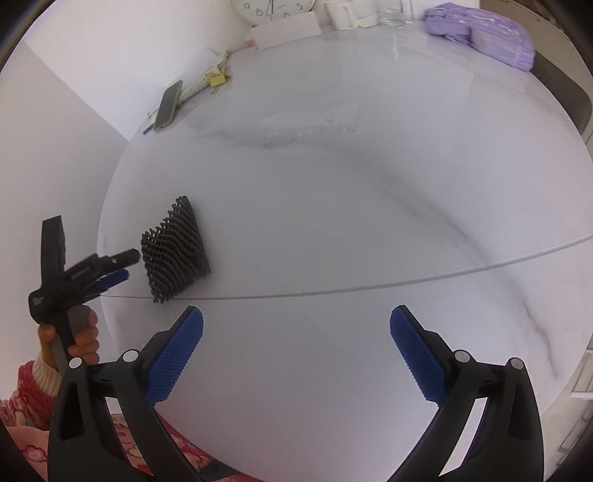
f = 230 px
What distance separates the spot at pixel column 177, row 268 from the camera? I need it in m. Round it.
It's 0.27 m away.

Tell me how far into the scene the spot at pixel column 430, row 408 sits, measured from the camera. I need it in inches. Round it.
It's about 6 in away.

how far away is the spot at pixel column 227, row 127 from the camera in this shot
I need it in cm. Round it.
The camera is 37 cm from the spot at pixel column 227, row 127.

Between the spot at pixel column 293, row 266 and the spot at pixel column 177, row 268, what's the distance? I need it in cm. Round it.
Roughly 15 cm in a straight line.

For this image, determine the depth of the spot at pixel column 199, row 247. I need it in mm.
Somewhere near 269 mm.

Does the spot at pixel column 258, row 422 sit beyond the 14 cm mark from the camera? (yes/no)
Yes.

